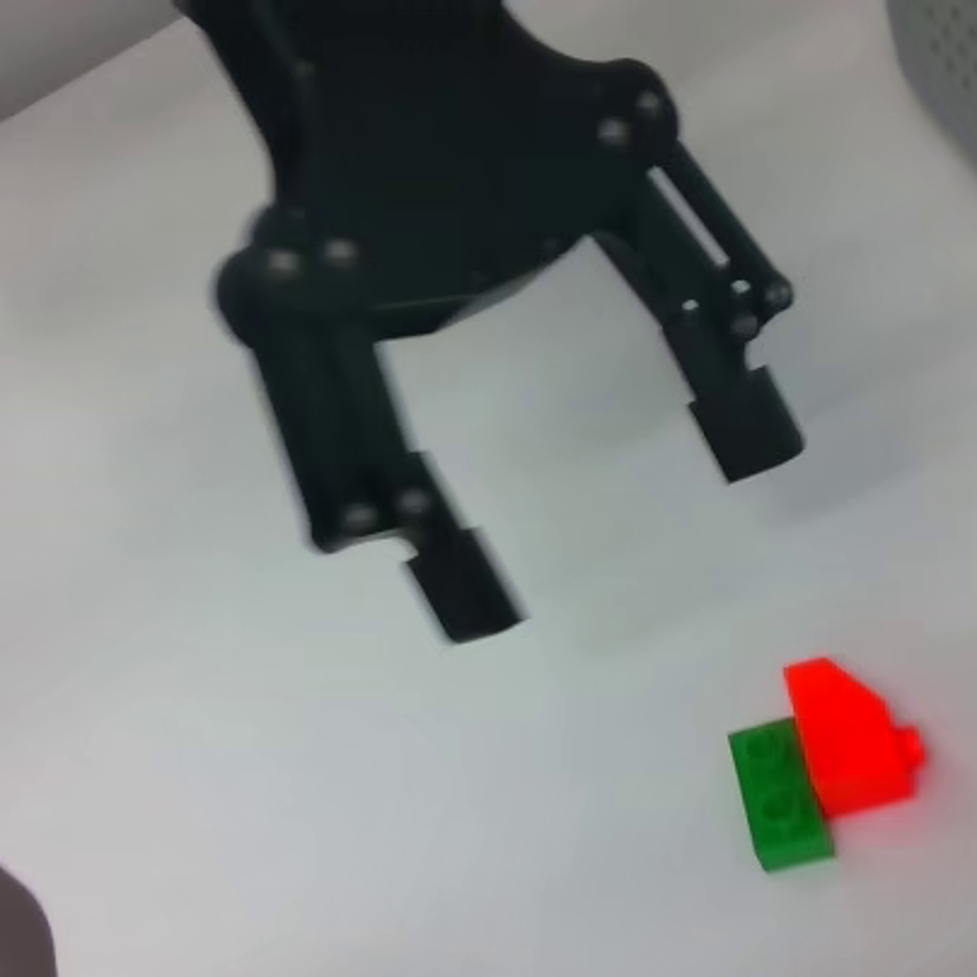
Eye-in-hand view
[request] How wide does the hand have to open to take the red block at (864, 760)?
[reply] approximately 1.9 cm
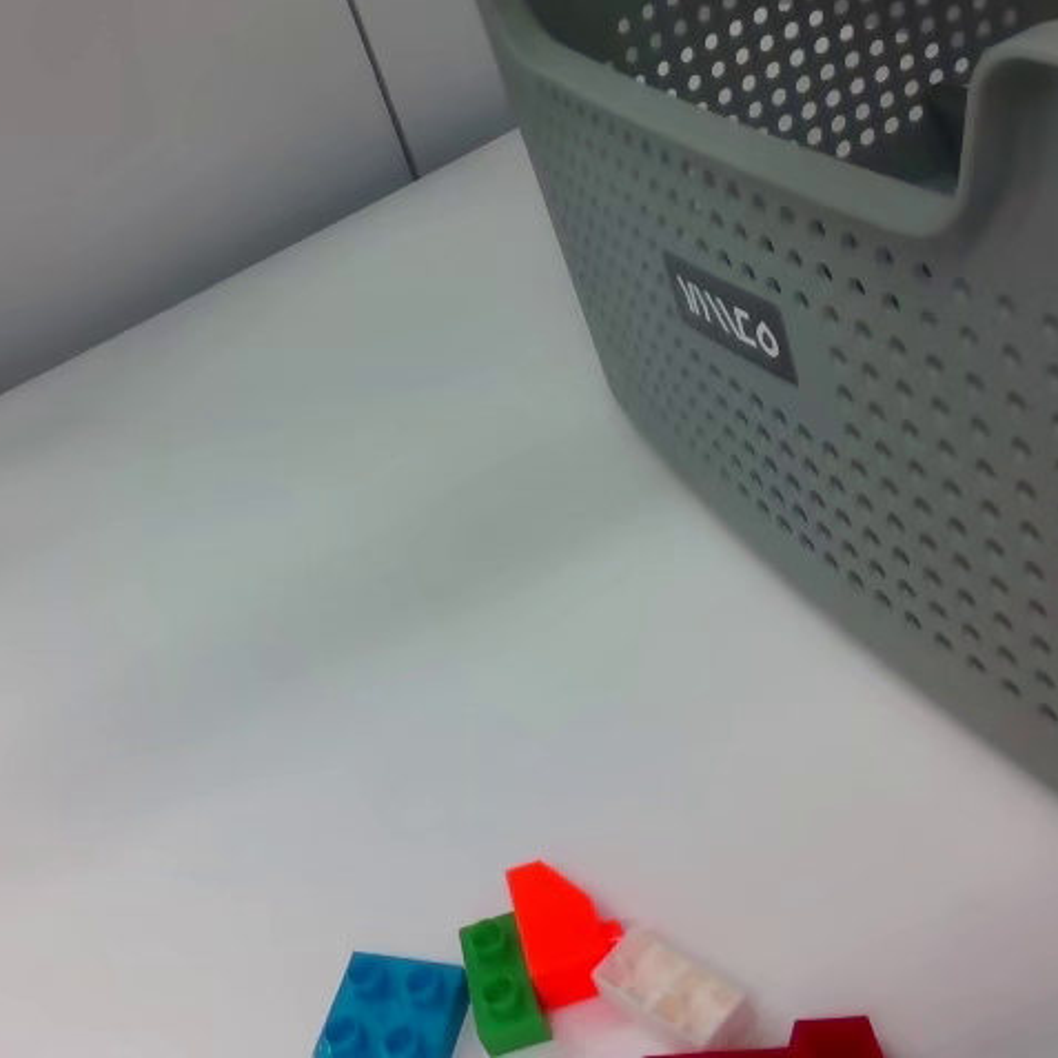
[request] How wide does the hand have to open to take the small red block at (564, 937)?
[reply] approximately 1.9 cm
